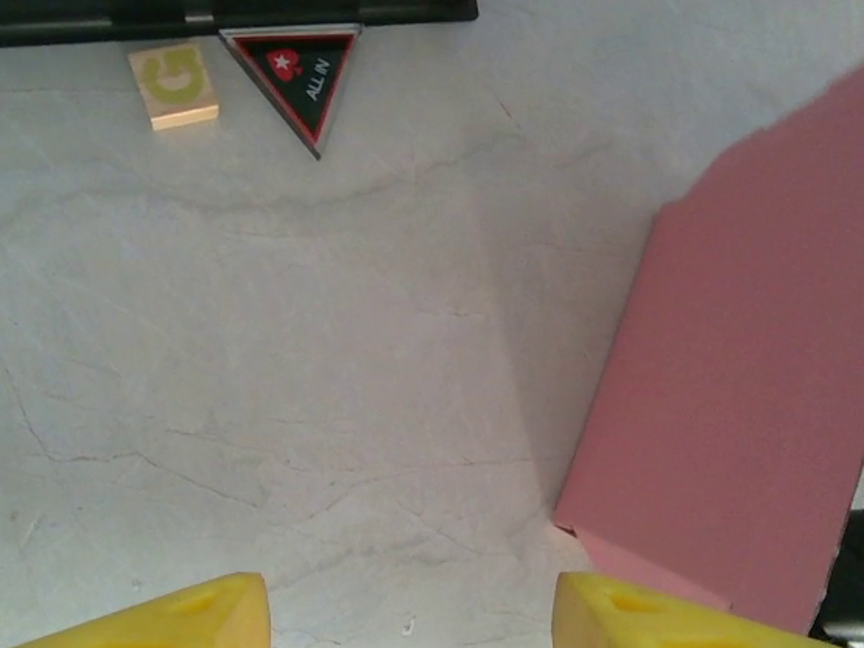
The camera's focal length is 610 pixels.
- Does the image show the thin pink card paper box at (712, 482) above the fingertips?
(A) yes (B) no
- A
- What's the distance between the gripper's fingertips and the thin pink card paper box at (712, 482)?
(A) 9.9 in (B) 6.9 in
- B
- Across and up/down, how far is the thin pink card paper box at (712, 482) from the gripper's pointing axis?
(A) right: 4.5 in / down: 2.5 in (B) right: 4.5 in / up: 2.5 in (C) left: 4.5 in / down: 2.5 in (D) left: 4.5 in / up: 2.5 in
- A
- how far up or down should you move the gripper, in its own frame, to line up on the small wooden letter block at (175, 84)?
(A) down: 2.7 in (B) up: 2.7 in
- B
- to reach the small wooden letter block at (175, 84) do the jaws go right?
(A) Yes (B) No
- B
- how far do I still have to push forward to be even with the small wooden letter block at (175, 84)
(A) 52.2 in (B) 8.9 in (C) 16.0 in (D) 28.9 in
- B
